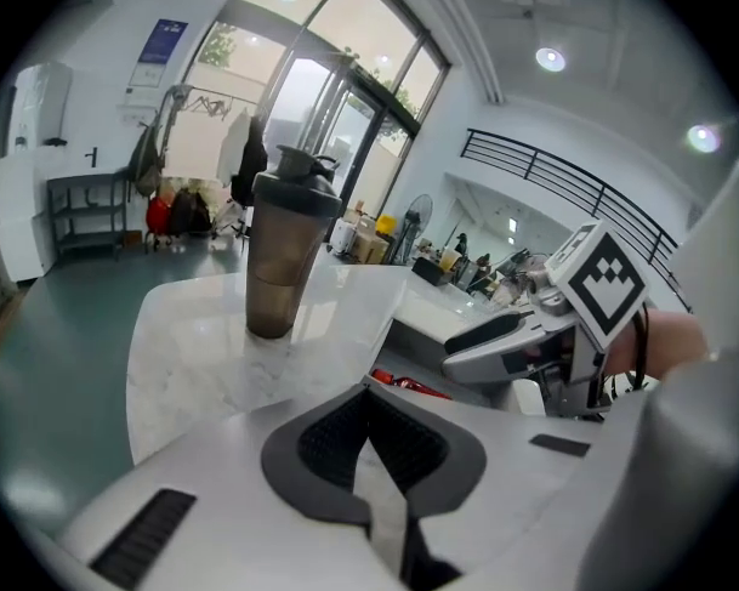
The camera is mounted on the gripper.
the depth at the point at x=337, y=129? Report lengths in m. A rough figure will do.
Around 2.02 m.
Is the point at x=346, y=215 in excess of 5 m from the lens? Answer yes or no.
No.
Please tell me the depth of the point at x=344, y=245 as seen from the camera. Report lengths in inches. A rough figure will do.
Around 105 in.
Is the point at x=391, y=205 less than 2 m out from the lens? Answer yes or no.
No.
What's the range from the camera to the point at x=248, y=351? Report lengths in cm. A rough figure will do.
Around 18 cm.
